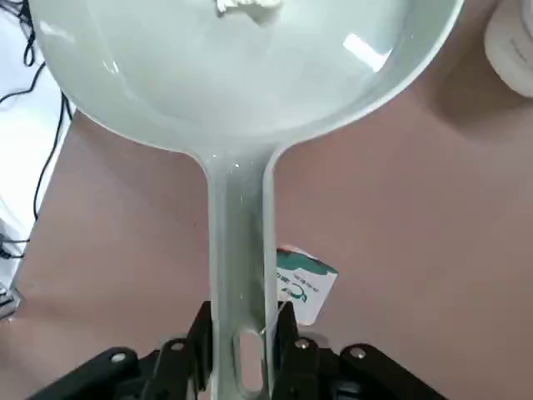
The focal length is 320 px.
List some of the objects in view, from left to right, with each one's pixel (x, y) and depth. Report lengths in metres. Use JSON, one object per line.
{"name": "white and green packet", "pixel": [303, 280], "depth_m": 0.488}
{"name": "white bottle", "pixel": [509, 34], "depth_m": 0.274}

